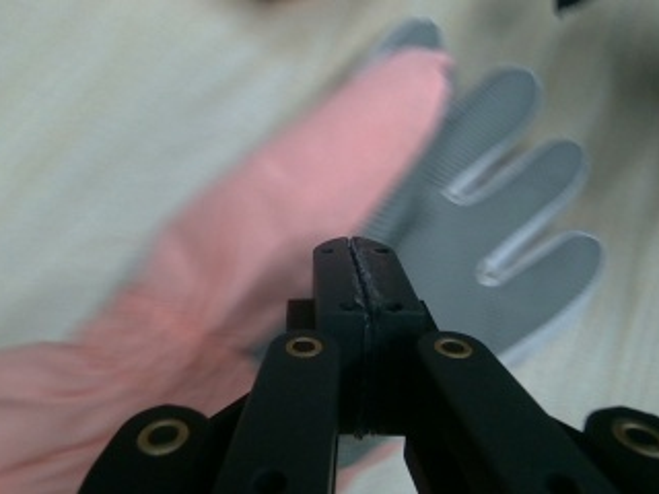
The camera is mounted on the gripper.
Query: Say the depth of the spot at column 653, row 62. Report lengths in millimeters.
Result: 223
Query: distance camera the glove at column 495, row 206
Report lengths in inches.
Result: 6.6
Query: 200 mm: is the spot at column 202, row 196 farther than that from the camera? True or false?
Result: false
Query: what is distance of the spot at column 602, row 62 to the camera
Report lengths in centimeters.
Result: 21.7
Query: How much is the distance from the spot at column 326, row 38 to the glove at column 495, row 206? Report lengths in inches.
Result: 4.0
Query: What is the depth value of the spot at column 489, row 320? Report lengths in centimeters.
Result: 15.6
